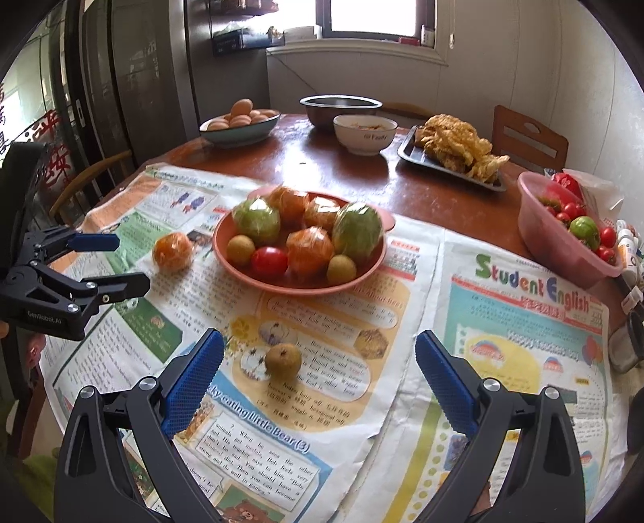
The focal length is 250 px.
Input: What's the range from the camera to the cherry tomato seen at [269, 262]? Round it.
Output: 8 in
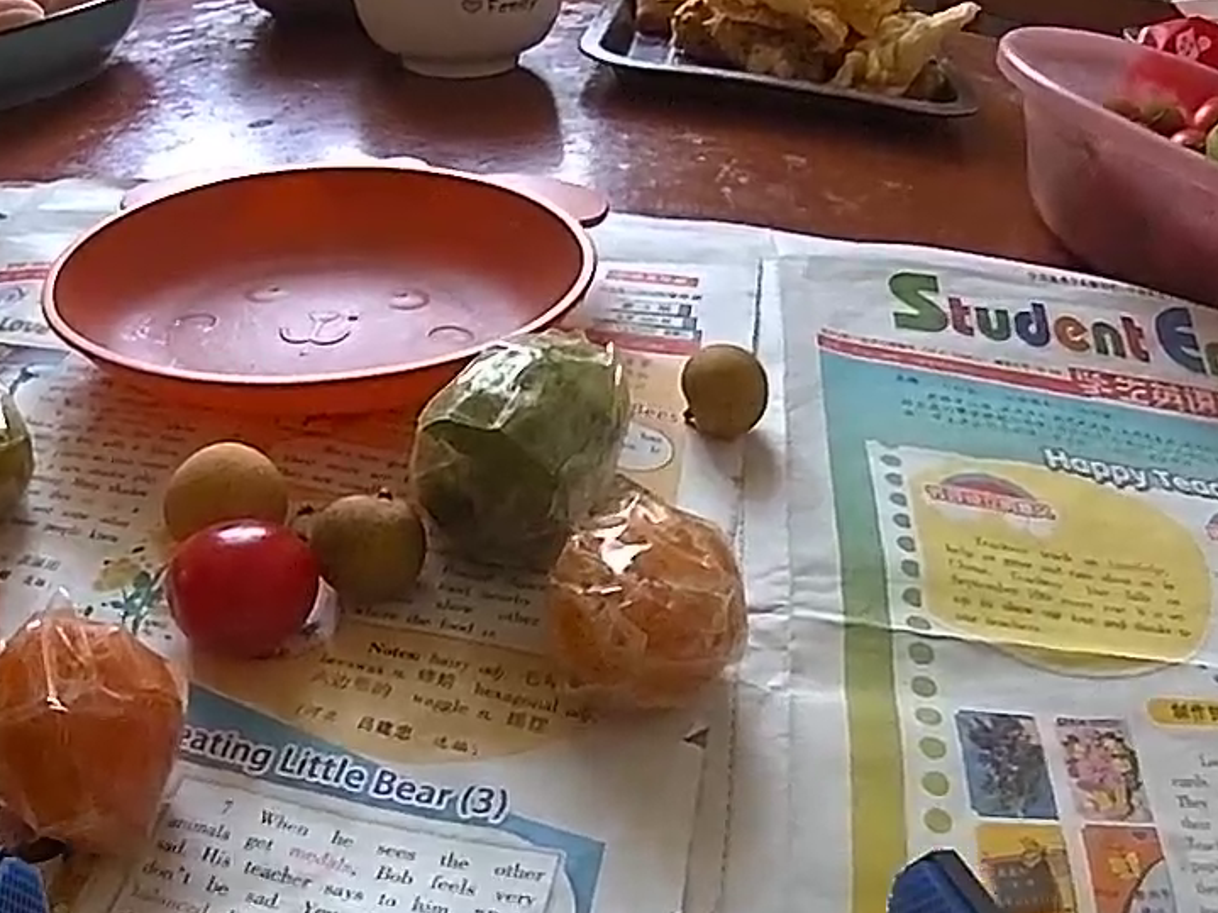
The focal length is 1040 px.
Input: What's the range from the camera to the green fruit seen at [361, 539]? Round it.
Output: 8 in
